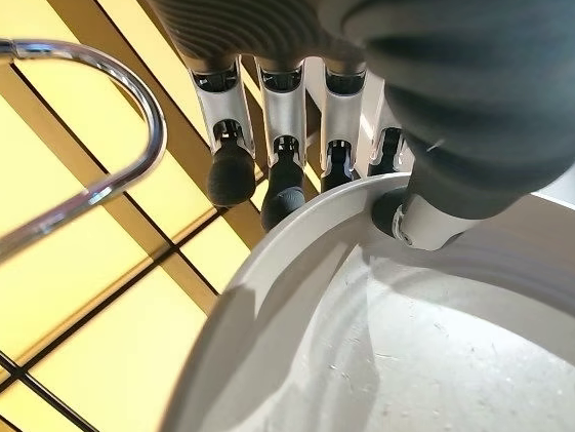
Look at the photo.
Query: depth from camera for point (405, 204)
Result: 0.086 metres
Query: In this picture, how far from the camera is point (435, 280)?
Result: 0.113 metres
Query: Estimate the distance from the camera to point (409, 235).
Result: 0.086 metres
Query: Find the distance between point (416, 329) and the camera.
Result: 0.103 metres
